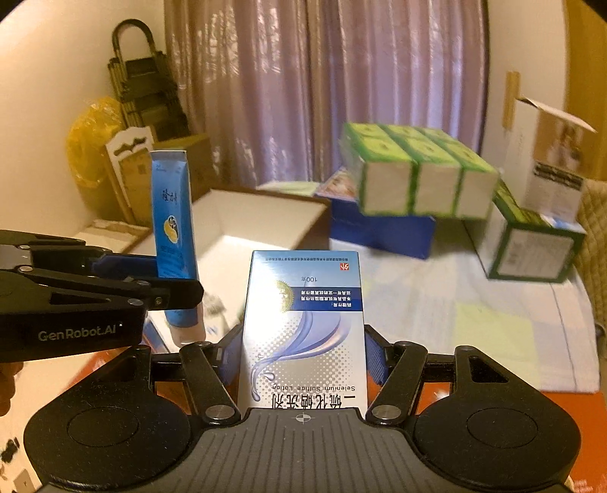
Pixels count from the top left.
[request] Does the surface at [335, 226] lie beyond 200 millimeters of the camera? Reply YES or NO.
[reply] YES.
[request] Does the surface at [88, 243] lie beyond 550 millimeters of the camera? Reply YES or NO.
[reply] YES.
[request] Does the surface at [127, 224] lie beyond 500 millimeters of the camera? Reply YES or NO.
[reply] YES.
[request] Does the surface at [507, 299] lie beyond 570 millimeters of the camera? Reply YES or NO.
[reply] NO.
